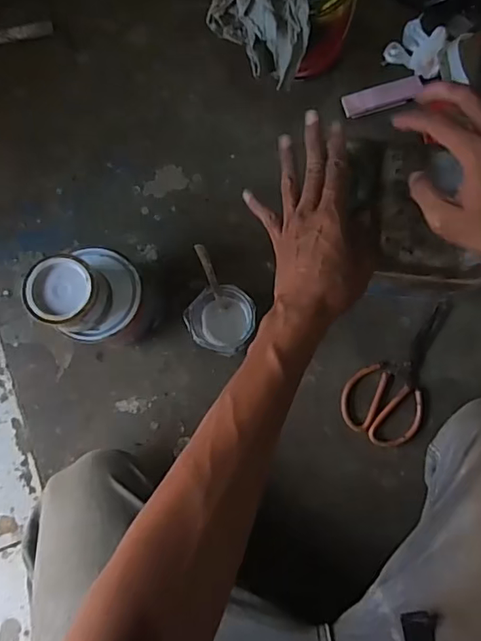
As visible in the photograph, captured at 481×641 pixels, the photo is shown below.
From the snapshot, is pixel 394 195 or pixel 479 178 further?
pixel 394 195

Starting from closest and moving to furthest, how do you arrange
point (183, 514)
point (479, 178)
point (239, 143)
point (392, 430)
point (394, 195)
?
point (183, 514) → point (479, 178) → point (394, 195) → point (392, 430) → point (239, 143)

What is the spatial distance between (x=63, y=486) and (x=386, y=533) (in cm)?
39.1

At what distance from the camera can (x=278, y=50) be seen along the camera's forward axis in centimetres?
62.3

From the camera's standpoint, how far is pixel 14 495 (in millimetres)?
694

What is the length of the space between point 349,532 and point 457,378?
245 mm

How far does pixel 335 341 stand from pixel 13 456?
443mm

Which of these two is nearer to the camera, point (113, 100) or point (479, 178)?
point (479, 178)

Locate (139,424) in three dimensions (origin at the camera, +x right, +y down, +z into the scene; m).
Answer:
(-0.130, 0.133, 0.698)

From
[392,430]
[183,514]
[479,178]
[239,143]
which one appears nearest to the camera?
[183,514]

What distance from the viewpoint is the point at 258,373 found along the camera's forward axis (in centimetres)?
38.9

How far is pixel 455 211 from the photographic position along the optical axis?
0.386 m

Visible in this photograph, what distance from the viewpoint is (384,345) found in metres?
0.688

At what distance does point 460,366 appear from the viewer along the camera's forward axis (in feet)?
2.243

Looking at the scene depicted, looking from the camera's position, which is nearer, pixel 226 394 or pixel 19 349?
pixel 226 394

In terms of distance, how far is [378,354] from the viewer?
27.06 inches

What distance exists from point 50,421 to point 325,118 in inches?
22.24

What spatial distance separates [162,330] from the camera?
697 millimetres

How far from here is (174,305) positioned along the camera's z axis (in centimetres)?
69.6

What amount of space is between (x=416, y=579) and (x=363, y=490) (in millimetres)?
168

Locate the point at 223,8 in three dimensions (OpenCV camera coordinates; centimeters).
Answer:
(-2.0, -38.4, 59.7)

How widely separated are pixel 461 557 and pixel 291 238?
0.350 metres

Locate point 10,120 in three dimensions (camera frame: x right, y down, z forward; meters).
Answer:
(-0.331, -0.292, 0.742)
